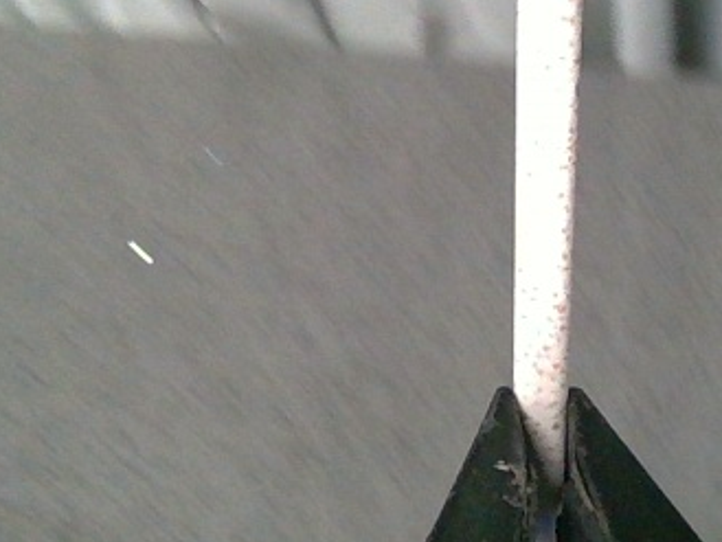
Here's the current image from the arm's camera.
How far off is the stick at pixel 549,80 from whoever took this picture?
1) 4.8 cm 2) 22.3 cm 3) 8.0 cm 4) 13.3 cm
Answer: 3
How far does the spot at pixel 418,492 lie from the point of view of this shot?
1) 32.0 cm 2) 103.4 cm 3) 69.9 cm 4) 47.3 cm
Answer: 1
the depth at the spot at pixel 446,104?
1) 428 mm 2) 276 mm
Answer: 1
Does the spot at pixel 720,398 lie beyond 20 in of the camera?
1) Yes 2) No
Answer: 2
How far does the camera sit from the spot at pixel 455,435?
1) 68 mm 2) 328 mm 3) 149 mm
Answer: 2
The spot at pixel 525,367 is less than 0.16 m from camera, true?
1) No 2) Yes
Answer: 2
